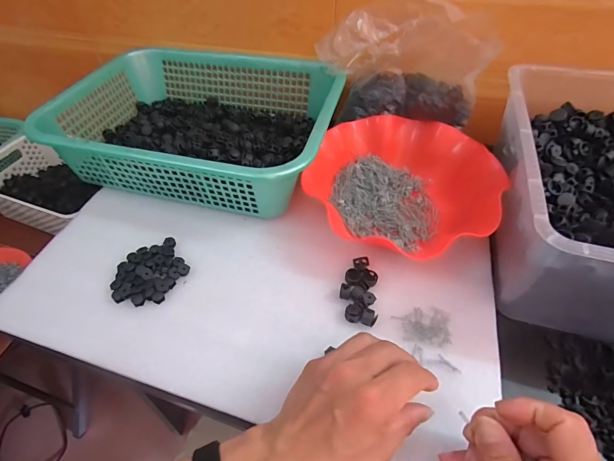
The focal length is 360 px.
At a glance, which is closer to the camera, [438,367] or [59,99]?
[438,367]

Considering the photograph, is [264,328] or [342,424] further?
[264,328]

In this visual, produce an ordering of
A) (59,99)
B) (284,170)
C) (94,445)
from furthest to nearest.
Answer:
1. (94,445)
2. (59,99)
3. (284,170)

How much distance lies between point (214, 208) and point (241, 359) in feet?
0.680

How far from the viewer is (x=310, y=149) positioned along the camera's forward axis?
1.329 ft

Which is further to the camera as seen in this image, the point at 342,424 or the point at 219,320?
the point at 219,320

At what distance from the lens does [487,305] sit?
1.286 ft

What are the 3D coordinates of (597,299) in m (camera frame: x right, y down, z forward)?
(0.241, 0.058, 0.330)

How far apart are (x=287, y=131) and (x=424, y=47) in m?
0.215

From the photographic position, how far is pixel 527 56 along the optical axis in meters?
0.508

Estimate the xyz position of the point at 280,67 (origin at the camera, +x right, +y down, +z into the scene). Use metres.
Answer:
(-0.045, -0.264, 0.584)

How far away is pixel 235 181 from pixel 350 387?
253 millimetres

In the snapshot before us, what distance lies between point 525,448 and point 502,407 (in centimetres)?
3.0

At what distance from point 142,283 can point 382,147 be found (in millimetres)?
359

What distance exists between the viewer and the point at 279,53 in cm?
64.2

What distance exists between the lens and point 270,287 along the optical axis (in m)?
0.405

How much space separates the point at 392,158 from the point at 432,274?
178mm

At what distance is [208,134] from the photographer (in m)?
0.506

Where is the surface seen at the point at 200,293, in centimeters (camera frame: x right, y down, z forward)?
(-12.0, 7.0, 39.4)

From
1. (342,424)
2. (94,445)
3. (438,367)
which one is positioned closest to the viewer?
(342,424)

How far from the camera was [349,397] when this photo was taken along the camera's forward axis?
244 mm

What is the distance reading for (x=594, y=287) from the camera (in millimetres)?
317

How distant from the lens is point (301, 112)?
610 millimetres
